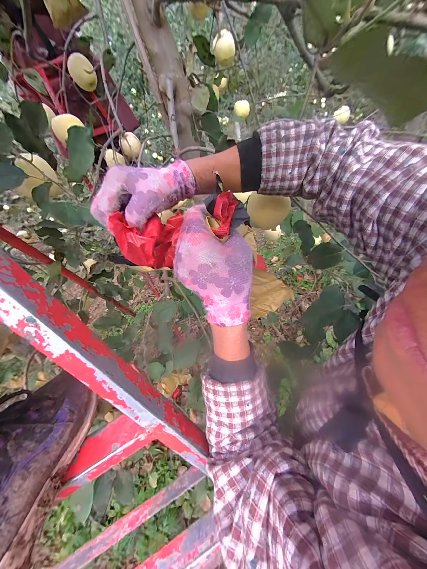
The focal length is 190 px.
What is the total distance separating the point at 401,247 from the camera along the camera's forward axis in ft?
0.74

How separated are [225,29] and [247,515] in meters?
1.38

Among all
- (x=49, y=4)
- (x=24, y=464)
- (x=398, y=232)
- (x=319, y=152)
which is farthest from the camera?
(x=49, y=4)

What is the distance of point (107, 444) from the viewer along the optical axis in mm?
219

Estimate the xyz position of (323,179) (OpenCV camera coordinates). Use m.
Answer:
(0.161, -0.154, 0.280)

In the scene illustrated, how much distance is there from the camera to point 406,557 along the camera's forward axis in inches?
3.81

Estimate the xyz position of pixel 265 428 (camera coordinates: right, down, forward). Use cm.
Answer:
(6.9, 19.2, 25.4)

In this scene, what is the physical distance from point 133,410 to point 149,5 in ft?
3.22

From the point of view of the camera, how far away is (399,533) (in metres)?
0.10

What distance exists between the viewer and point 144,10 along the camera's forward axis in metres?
0.54

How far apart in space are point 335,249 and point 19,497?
20.59 inches

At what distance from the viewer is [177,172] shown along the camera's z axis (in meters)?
0.26

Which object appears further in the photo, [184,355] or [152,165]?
[152,165]

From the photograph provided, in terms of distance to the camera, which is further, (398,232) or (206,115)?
(206,115)

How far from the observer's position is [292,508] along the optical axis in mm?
146

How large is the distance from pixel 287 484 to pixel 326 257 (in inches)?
13.89

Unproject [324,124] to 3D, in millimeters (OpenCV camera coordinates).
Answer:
(157, -227, 270)

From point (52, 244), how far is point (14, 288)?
53.4 centimetres

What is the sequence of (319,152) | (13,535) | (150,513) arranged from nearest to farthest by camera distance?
(13,535) → (319,152) → (150,513)

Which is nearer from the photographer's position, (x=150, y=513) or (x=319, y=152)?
(x=319, y=152)

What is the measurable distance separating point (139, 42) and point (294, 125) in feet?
2.37

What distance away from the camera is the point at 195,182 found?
271 millimetres

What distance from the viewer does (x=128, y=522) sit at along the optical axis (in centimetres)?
35.5
